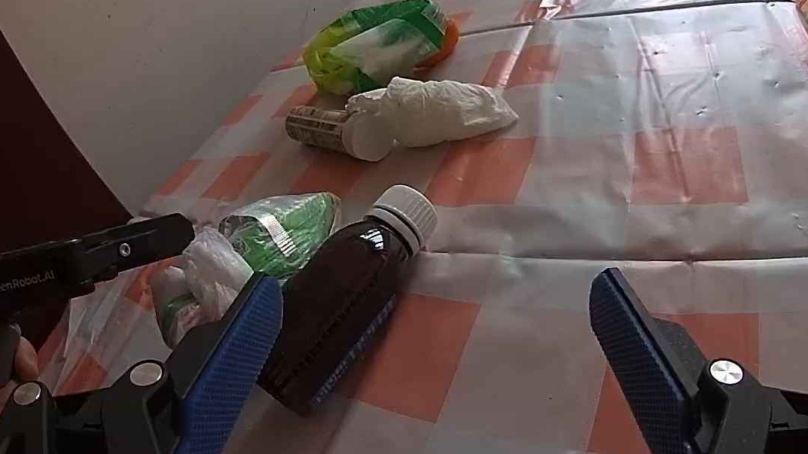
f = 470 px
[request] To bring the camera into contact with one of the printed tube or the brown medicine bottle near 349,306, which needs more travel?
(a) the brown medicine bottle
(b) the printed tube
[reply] b
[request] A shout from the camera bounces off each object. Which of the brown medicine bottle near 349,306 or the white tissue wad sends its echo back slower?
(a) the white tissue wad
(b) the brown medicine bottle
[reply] a
